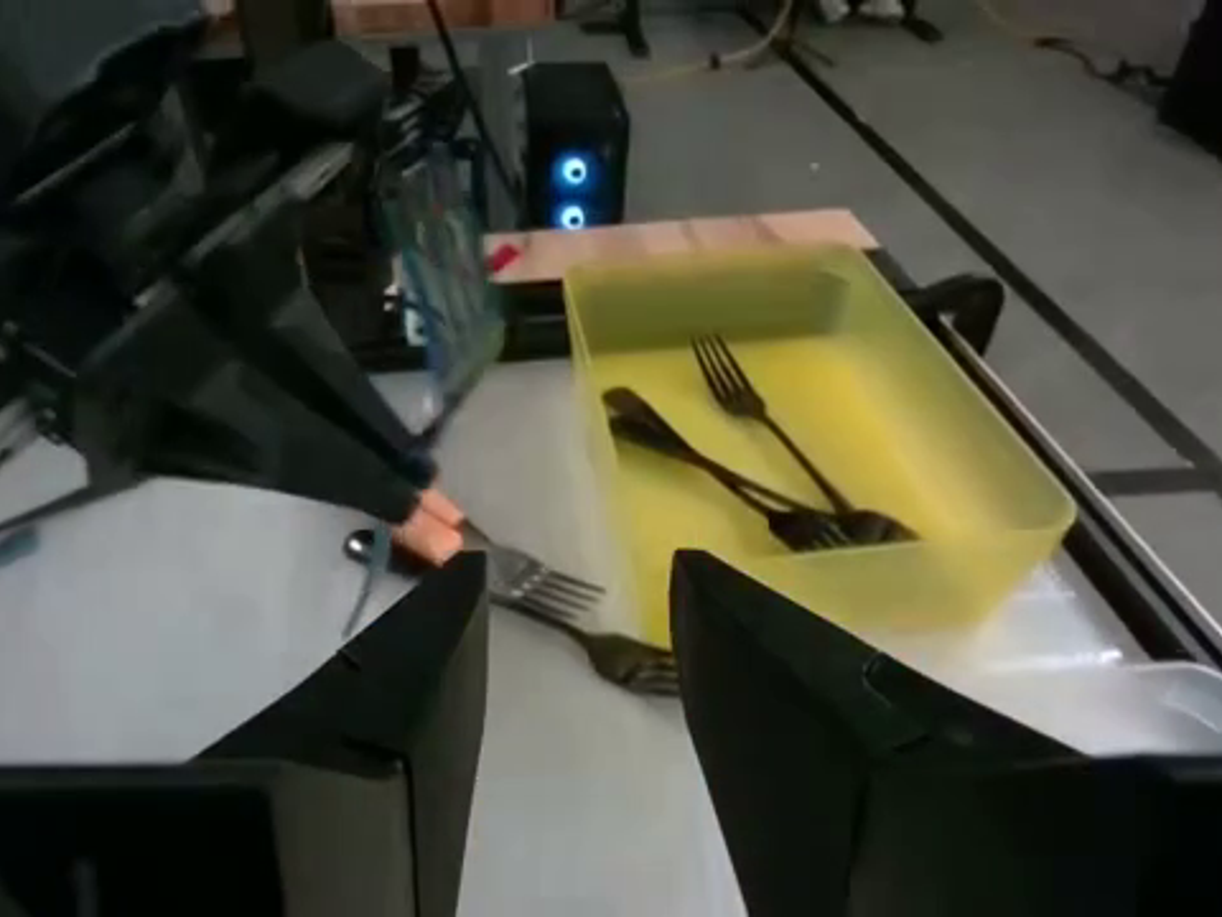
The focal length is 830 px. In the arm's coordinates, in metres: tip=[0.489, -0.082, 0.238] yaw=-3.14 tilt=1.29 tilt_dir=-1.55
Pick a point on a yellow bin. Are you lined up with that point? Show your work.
Yellow bin: pixel (907, 383)
Going straight down, the gripper lands: below the image
Error right in the image ≈ 0.205 m
Error up in the image ≈ 0.336 m
Image right, in the arm's axes = (cos(yaw), sin(yaw)) = (cos(-3.14), sin(-3.14)) = (-1.000, -0.002)
Image up, in the arm's axes = (-sin(yaw), cos(yaw)) = (0.002, -1.000)
Move = error right × image right + error up × image up = 0.205 × (-1.000, -0.002) + 0.336 × (0.002, -1.000) = (-0.204, -0.336) m
New position = tip + move = (0.489, -0.082) + (-0.204, -0.336) = (0.285, -0.418) m
Distance to move = √((-0.204)² + (-0.336)²) = 0.393 m
Lined up (within 0.02 m)? 0.393 ≥ 0.02, so no
